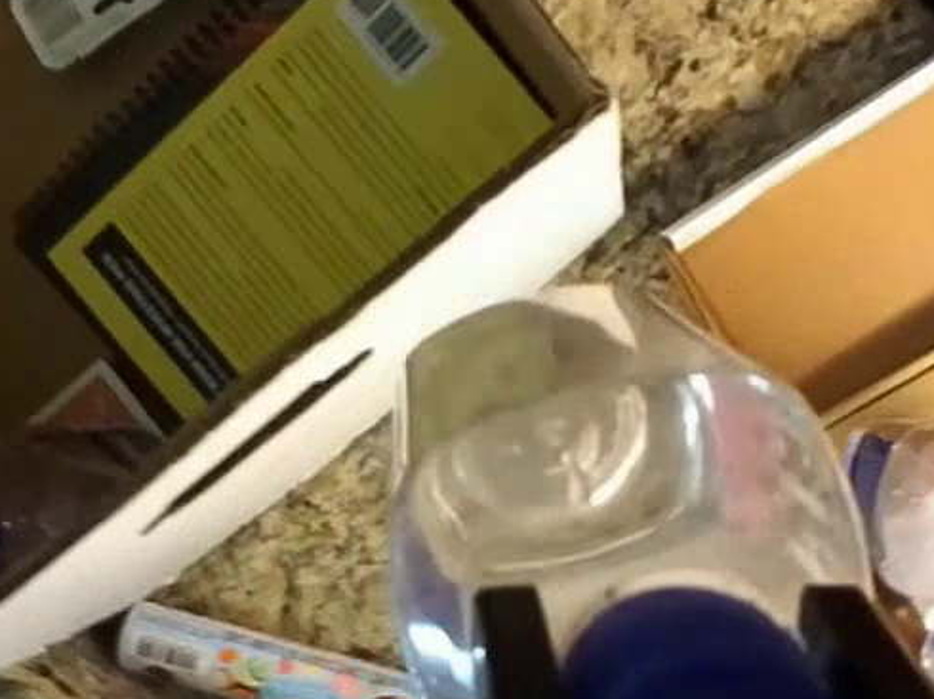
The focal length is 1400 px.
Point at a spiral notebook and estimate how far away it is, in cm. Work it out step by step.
Location: (323, 120)
Endpoints: (86, 315), (454, 0)
Apparent span = sqrt((454 - 86)**2 + (315 - 0)**2) = 484 px
Physical span ~ 21.4 cm
Distance from the camera = focal length * physical span / apparent span = 1400 * 21.4 / 484 = 61.9 cm
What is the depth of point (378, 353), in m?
0.482
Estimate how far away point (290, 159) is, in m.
0.613
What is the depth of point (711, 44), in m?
0.623
